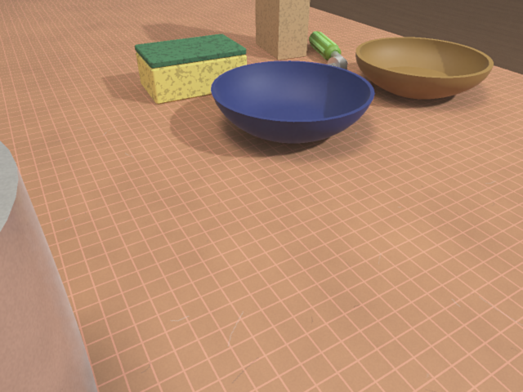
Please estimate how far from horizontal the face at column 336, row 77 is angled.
65 degrees
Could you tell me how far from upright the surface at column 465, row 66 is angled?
41 degrees
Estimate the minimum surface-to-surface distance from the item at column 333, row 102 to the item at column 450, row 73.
3.2 centimetres
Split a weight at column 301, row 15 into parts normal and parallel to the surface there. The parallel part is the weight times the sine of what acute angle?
90 degrees
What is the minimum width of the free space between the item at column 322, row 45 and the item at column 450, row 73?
1.9 centimetres
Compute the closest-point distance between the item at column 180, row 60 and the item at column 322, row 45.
11.3 centimetres
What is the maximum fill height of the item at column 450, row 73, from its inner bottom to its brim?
2.6 centimetres
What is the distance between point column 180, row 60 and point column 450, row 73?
28.3 centimetres
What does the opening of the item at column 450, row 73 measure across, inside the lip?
12.2 centimetres
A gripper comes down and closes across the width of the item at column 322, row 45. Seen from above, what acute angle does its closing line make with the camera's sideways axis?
12 degrees
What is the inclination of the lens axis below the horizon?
36 degrees
